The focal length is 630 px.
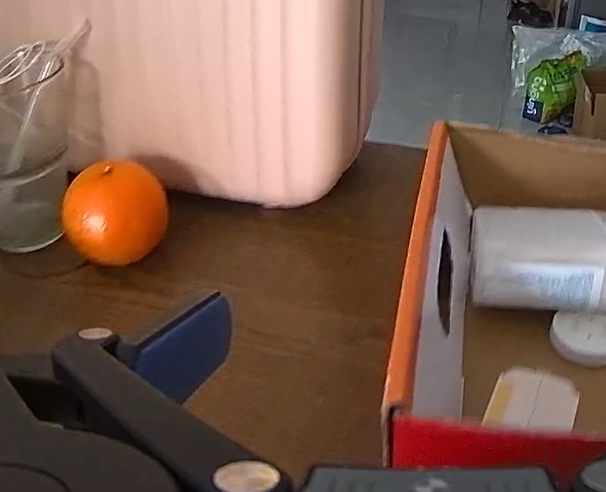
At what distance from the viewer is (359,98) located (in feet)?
1.25

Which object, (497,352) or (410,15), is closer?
(497,352)

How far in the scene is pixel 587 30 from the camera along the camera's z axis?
2411mm

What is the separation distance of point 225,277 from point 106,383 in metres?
0.27

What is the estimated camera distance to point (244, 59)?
342mm

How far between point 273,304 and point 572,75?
2.25 meters

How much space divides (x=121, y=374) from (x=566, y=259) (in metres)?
0.25

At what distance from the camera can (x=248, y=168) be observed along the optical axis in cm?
38.3

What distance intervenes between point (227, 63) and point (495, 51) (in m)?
3.07

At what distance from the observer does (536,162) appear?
358 mm

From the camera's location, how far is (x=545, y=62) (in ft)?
7.10

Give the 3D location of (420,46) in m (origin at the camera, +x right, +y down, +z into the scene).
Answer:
(0.605, -1.048, 3.170)

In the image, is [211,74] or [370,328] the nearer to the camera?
[370,328]

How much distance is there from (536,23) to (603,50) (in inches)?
40.89

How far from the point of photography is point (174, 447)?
7.3cm

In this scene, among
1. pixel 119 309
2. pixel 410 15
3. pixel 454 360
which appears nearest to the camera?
pixel 454 360

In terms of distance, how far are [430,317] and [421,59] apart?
2967 millimetres

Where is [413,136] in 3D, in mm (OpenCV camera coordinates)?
(407, -407, 2290)

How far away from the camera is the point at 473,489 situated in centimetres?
6.0

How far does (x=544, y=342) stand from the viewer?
0.984 ft

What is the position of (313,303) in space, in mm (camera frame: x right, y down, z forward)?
(5, 31, 337)

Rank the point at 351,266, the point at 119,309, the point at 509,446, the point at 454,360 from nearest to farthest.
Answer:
the point at 509,446
the point at 454,360
the point at 119,309
the point at 351,266

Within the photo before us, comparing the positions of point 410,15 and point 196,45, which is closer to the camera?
point 196,45
